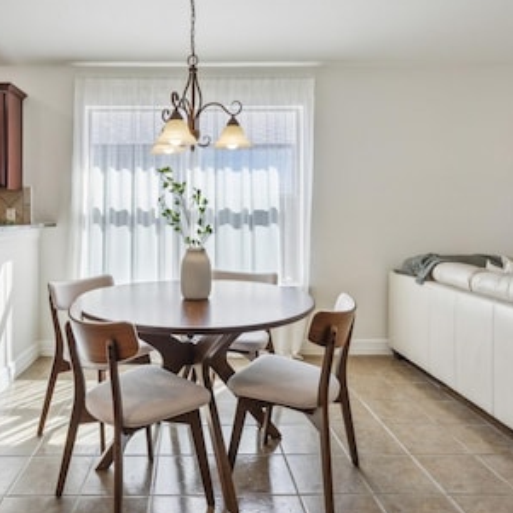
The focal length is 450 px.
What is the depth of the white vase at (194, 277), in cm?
213.5
